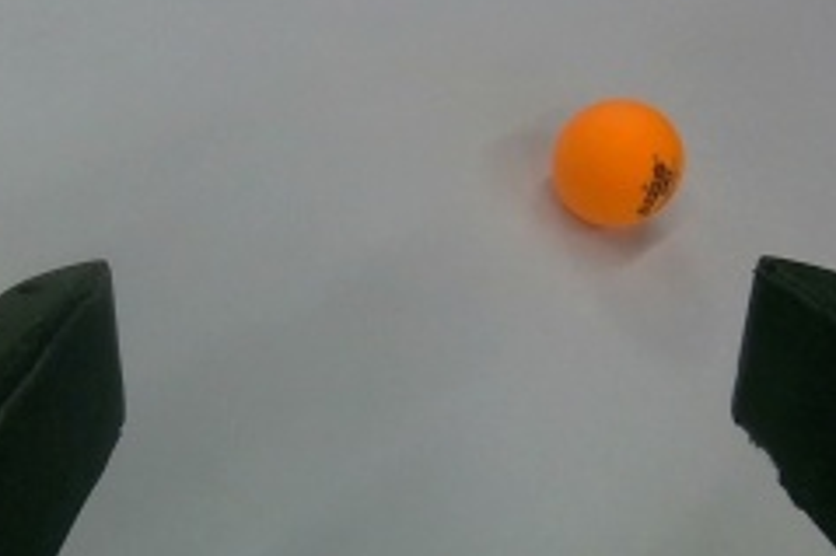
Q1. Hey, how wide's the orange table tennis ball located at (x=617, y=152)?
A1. 3.7 centimeters

